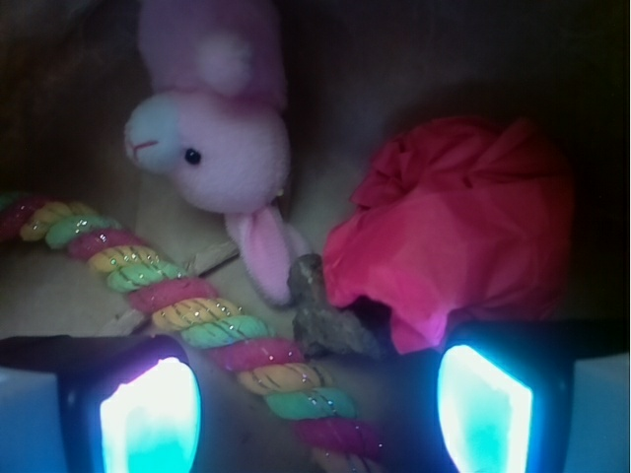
In the real scene, the small pink plush bunny at column 212, row 148 and the crumpled red paper-like ball at column 458, row 232 are separated by 5.8 centimetres, point to point.
The distance from the camera to the small brown scrap at column 320, row 315 comes out to 8.5 centimetres.
The distance from the camera to the small pink plush bunny at column 212, row 148 is 7.8 centimetres.
The small brown scrap at column 320, row 315 lies at a distance from the surface at column 322, row 289 of about 0.7 centimetres.
Depth-wise, of the crumpled red paper-like ball at column 458, row 232 and the surface at column 322, row 289, the nearer is the crumpled red paper-like ball at column 458, row 232.
The camera is separated from the surface at column 325, row 326 by 8.4 centimetres.
